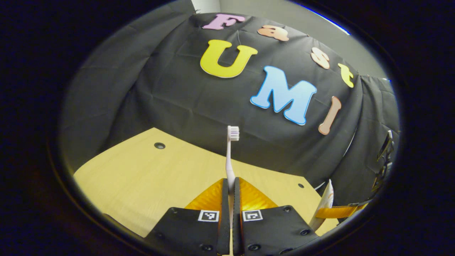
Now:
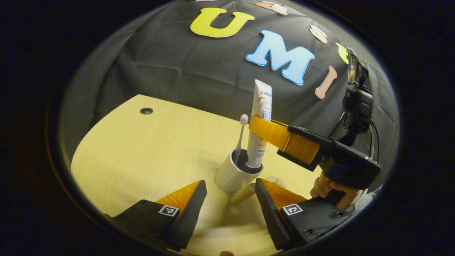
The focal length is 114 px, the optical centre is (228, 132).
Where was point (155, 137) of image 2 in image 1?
[163, 170]
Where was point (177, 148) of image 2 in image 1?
[181, 183]
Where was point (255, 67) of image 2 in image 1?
[258, 110]
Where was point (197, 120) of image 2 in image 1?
[203, 159]
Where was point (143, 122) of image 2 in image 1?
[155, 156]
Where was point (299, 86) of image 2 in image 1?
[302, 126]
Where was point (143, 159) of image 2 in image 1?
[151, 186]
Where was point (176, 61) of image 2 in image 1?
[189, 102]
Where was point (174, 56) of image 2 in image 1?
[187, 97]
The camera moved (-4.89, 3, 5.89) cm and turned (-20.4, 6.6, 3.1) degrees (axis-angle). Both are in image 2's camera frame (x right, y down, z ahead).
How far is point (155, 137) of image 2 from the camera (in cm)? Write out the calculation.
Match in image 1: (163, 170)
Lens distortion: too large to triangulate
Estimated depth ≈ 31.3 cm
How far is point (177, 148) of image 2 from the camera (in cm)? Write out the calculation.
Match in image 1: (181, 183)
Lens distortion: too large to triangulate
Estimated depth ≈ 31.9 cm
